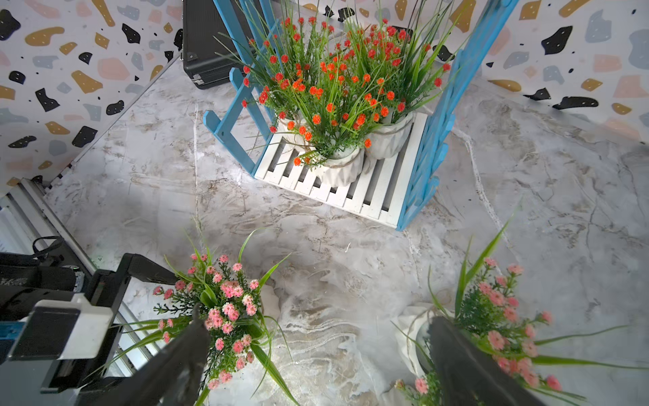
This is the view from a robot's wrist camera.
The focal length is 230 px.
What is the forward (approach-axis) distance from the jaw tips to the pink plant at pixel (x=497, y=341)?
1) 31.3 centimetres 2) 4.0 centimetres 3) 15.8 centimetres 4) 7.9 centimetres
2
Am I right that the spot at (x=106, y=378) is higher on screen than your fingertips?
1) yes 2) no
2
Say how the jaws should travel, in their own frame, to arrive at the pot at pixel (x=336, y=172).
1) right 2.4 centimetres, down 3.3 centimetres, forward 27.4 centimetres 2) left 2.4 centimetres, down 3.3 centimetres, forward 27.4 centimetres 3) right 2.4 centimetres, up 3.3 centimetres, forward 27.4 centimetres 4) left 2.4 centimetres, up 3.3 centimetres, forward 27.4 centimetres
1
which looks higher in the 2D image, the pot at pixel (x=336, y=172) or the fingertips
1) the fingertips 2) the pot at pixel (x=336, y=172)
2
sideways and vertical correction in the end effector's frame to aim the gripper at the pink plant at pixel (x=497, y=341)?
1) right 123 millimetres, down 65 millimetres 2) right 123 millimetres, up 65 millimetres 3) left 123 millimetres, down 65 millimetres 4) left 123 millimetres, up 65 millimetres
1
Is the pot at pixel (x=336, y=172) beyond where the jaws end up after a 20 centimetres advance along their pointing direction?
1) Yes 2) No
1
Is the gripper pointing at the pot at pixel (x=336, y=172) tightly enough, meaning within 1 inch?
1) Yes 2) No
2
